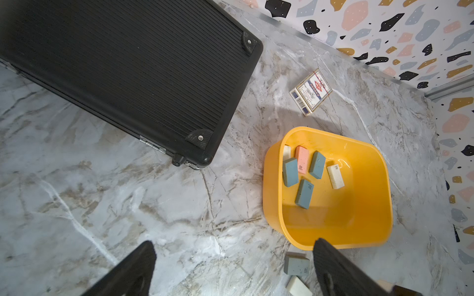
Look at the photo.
The distance separating the black case at column 128, row 77 from the fingertips is 19.3 cm.
The remaining forward travel before the fingers are even with the small printed pack at column 311, row 90 is 29.2 cm.
Centering the tool tip on the small printed pack at column 311, row 90 calls for a sideways translation of 15.6 cm right.
In the eye-in-hand camera, the up/down gap between the gripper's aim and the small printed pack at column 311, row 90 is 4.1 cm up.
